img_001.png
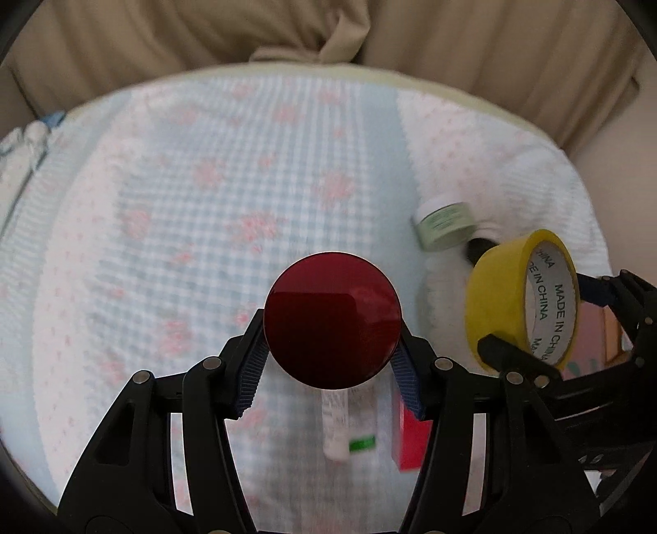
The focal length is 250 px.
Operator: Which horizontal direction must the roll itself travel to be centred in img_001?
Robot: Left.
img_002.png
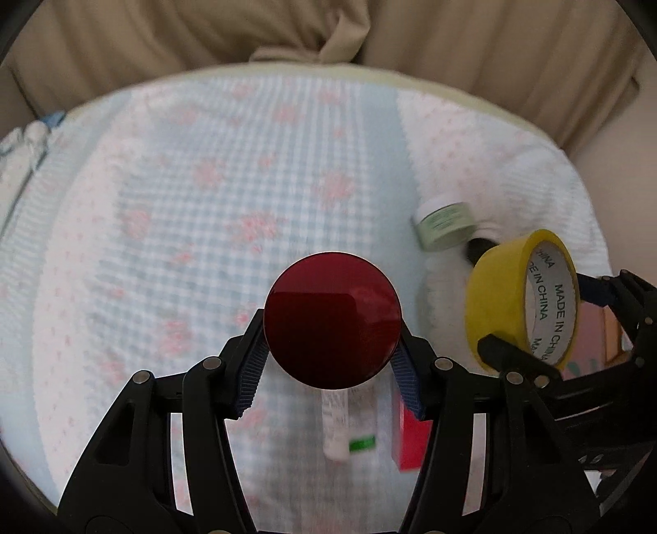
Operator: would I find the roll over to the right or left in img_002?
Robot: Right.
